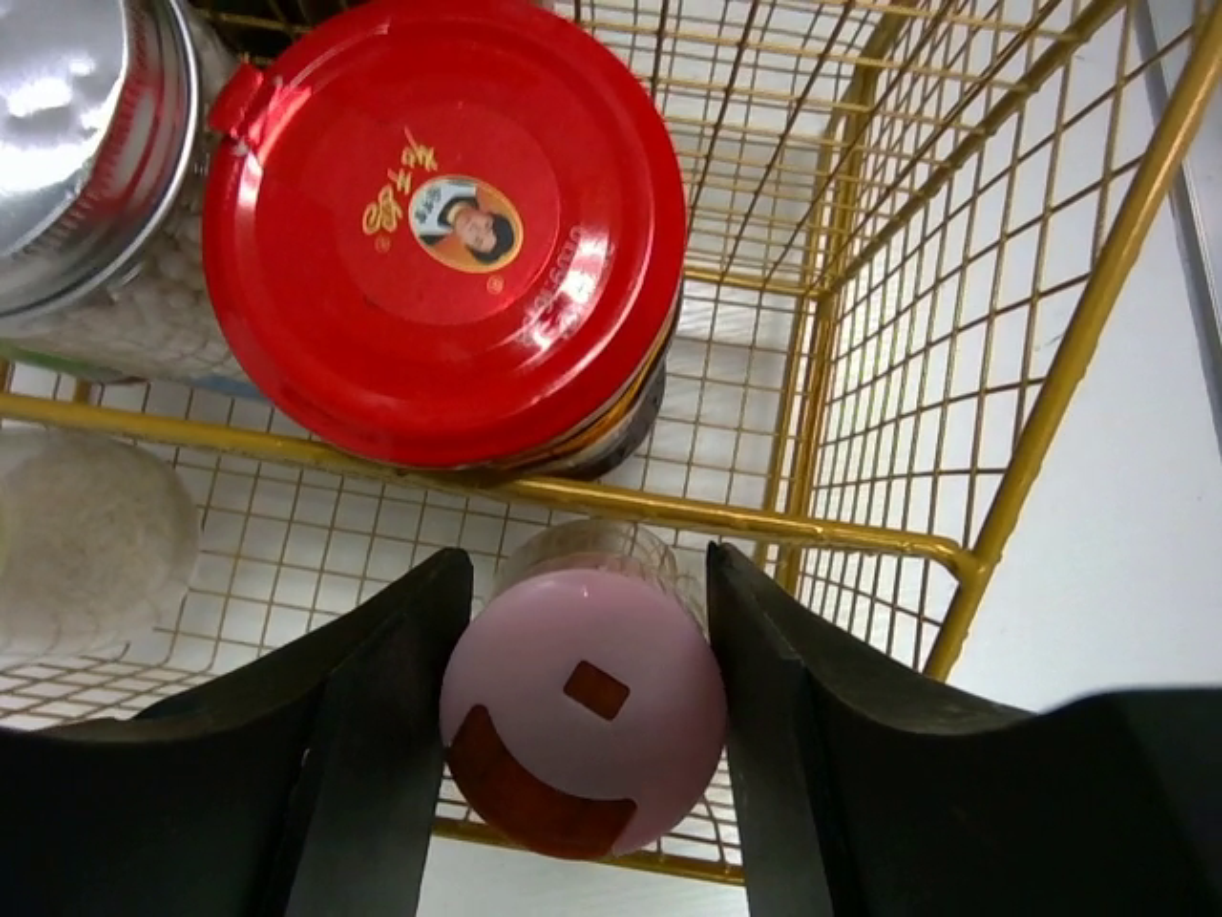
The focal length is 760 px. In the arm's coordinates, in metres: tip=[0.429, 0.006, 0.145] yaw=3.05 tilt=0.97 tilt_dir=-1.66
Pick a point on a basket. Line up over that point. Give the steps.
Basket: at (875, 453)
Where the gripper would land: (588, 561)
Offset right in the image: about 0.091 m
Offset up in the image: about 0.031 m
Image right, in the arm's axes = (cos(yaw), sin(yaw)) = (cos(3.05), sin(3.05)) = (-0.996, 0.091)
Image up, in the arm's axes = (-sin(yaw), cos(yaw)) = (-0.091, -0.996)
Move = offset right * image right + offset up * image up = 0.091 * (-0.996, 0.091) + 0.031 * (-0.091, -0.996) = (-0.093, -0.023) m
Goal = tip + move = (0.429, 0.006) + (-0.093, -0.023) = (0.336, -0.017) m
Length of the move = sqrt((-0.093)^2 + (-0.023)^2) = 0.096 m
Lined up before moving (within 0.02 m)? 0.096 >= 0.02, so no
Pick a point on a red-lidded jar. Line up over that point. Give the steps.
Red-lidded jar: at (447, 220)
Where the gripper would land: (588, 561)
Offset right in the image: about -0.017 m
Offset up in the image: about 0.049 m
Image right, in the arm's axes = (cos(yaw), sin(yaw)) = (cos(3.05), sin(3.05)) = (-0.996, 0.091)
Image up, in the arm's axes = (-sin(yaw), cos(yaw)) = (-0.091, -0.996)
Move = offset right * image right + offset up * image up = -0.017 * (-0.996, 0.091) + 0.049 * (-0.091, -0.996) = (0.012, -0.050) m
Goal = tip + move = (0.429, 0.006) + (0.012, -0.050) = (0.441, -0.044) m
Length of the move = sqrt(0.012^2 + (-0.050)^2) = 0.051 m
Lined up before moving (within 0.02 m)? 0.051 >= 0.02, so no
